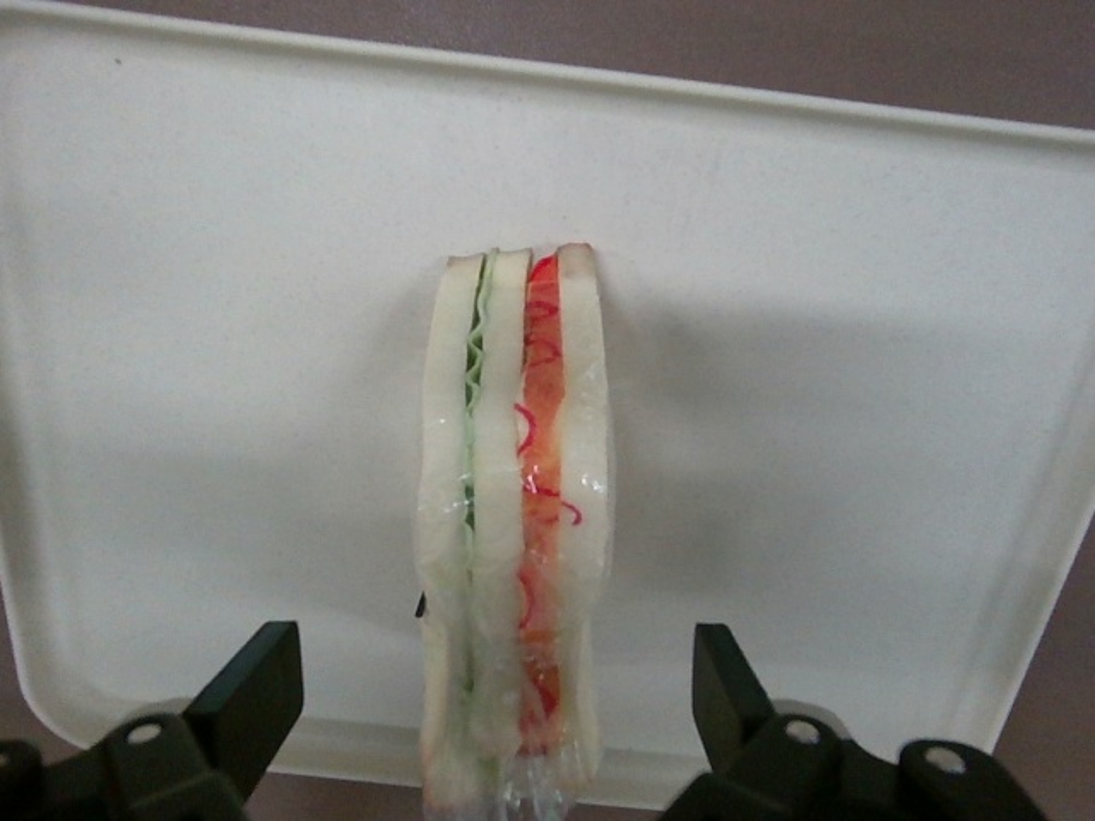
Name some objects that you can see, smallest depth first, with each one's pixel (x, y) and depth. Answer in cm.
1. wrapped sandwich: [514, 532], 15.7 cm
2. white tray: [851, 346], 21.5 cm

